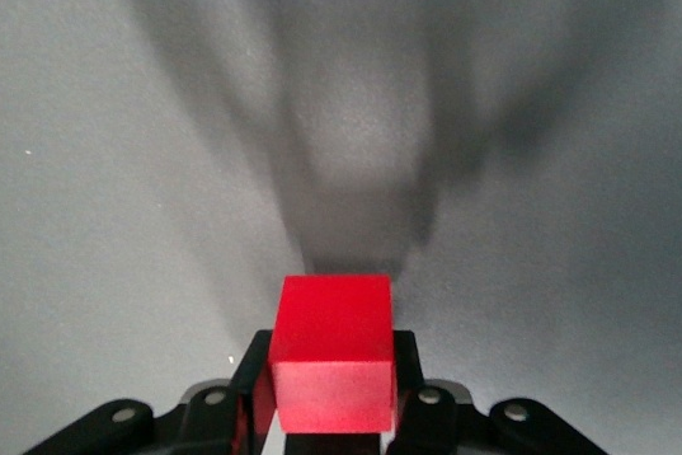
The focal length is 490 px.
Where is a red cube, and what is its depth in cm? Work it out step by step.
Location: (330, 351)
Edge pixels: (332, 275), (332, 432)
Apparent size = 432 - 275 = 157 px
Physical size ≈ 4.7 cm
Depth = focal length × physical size / apparent size = 490 × 4.7 / 157 = 14.7 cm
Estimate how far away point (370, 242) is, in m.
0.173
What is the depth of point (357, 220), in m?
0.167
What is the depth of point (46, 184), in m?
0.159
